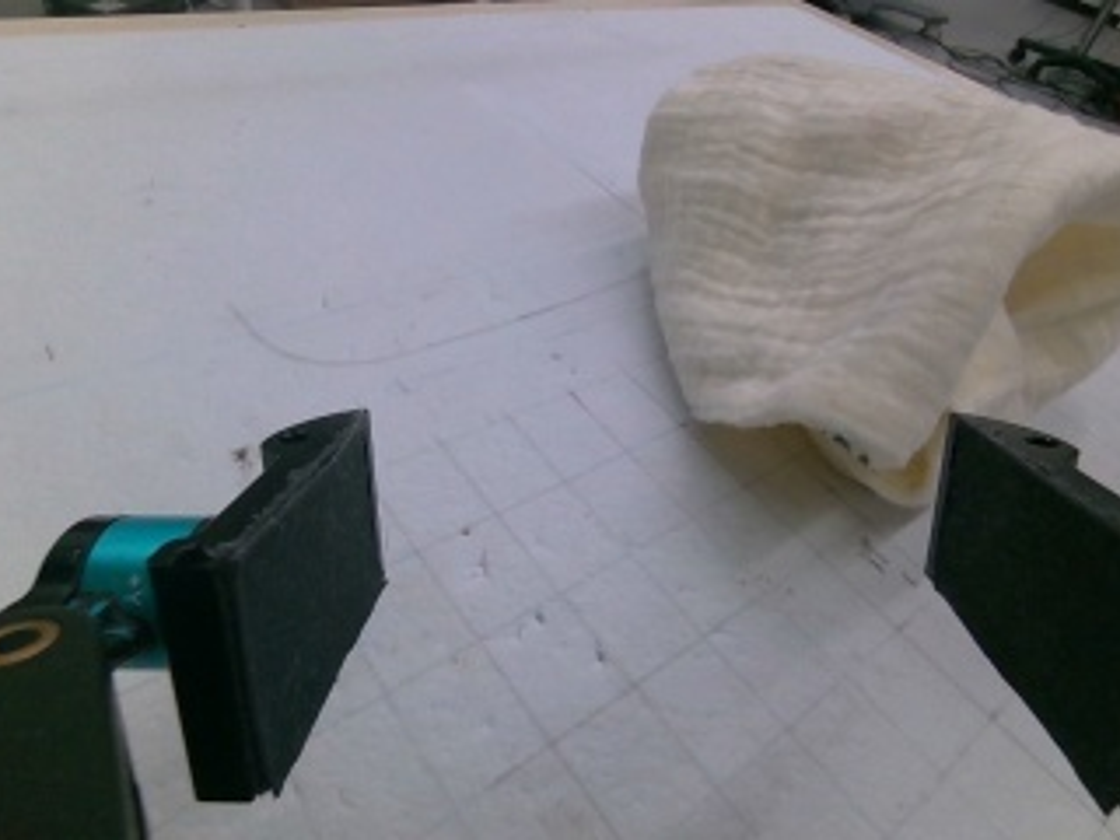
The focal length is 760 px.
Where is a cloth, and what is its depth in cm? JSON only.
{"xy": [918, 243], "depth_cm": 18.0}
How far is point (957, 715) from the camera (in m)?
0.154
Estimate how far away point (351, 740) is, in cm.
12.9
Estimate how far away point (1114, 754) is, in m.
0.065
